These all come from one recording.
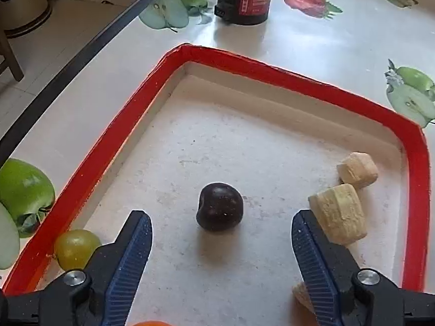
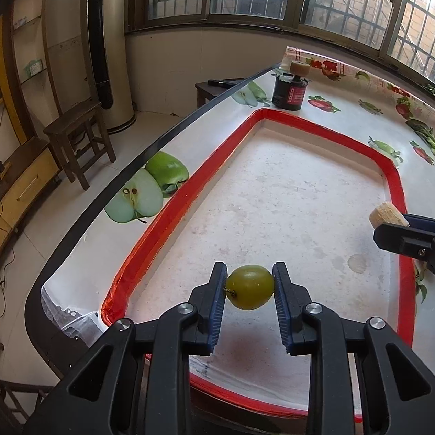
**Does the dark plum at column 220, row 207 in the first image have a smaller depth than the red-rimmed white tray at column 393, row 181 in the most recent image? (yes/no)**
yes

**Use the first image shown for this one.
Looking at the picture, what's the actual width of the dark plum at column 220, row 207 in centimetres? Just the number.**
2.6

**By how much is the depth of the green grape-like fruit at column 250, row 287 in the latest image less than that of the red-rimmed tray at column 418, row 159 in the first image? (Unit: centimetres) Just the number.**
9.2

